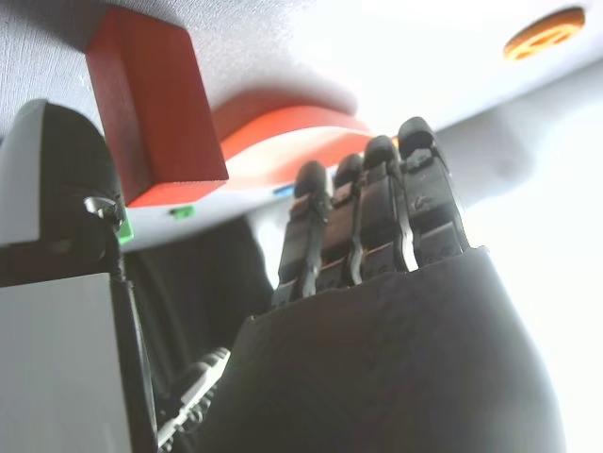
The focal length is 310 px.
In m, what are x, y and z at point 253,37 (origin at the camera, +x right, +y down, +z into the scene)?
(-0.032, -0.094, 0.143)

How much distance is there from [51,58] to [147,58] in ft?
0.169

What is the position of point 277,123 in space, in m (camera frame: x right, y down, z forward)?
(-0.030, -0.077, 0.203)

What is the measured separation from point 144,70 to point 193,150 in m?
0.031

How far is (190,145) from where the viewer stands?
109mm

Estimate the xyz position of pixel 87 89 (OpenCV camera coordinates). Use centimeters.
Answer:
(-11.2, -7.2, 14.6)

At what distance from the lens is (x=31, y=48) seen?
0.114 m

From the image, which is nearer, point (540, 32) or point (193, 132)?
point (193, 132)

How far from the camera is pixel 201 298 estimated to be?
79.2cm

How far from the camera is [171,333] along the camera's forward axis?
736 millimetres

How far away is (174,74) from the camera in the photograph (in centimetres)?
11.3

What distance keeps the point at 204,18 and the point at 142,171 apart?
70 mm

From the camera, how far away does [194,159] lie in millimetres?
109

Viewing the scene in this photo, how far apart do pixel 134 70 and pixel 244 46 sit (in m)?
0.062

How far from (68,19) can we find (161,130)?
2.14 inches

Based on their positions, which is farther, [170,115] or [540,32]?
[540,32]

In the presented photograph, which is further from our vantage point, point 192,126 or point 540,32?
point 540,32

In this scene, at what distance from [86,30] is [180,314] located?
29.16 inches

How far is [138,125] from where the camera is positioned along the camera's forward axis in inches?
3.97

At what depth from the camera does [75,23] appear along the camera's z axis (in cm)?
10.8

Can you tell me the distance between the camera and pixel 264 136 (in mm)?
200
